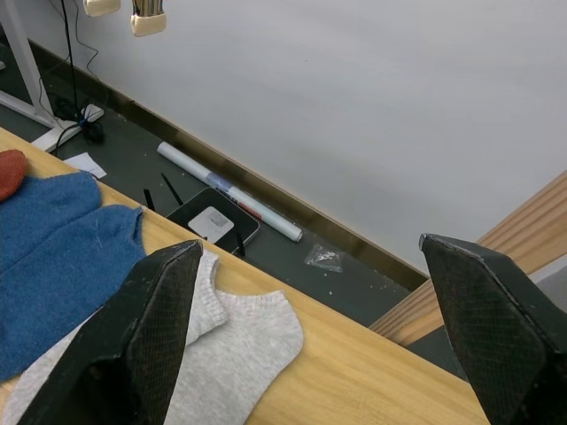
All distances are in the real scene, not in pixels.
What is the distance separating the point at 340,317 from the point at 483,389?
0.274 meters

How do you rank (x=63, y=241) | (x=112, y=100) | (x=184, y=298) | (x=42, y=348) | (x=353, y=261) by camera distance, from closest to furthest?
1. (x=184, y=298)
2. (x=42, y=348)
3. (x=63, y=241)
4. (x=353, y=261)
5. (x=112, y=100)

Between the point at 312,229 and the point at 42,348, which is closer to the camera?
the point at 42,348

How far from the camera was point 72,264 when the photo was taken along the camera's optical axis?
0.929ft

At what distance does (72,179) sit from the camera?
331 millimetres

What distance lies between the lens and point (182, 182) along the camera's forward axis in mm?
1187

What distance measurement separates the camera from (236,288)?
0.317m

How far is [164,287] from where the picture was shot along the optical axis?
7.4 centimetres

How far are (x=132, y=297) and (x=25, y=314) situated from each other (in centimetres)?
25.1

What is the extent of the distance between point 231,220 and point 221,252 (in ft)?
2.526

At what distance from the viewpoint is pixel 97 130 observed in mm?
1222

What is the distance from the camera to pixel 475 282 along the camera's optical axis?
0.077 m

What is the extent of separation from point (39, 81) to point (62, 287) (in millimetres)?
1127

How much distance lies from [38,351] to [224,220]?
855 mm

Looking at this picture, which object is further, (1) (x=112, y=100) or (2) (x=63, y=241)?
(1) (x=112, y=100)

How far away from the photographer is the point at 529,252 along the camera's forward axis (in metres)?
0.222

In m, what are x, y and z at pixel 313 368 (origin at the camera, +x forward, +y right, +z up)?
(0.295, 0.024, -0.132)

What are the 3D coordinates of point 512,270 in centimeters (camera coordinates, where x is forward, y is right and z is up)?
(7.3, 4.8, -1.2)

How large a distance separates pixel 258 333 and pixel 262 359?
0.071 feet

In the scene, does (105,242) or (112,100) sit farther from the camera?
(112,100)

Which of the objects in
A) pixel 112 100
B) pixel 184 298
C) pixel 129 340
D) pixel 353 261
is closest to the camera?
pixel 129 340

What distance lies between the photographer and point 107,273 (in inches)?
11.30

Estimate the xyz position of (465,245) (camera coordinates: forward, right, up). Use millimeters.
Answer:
(86, 45, -8)
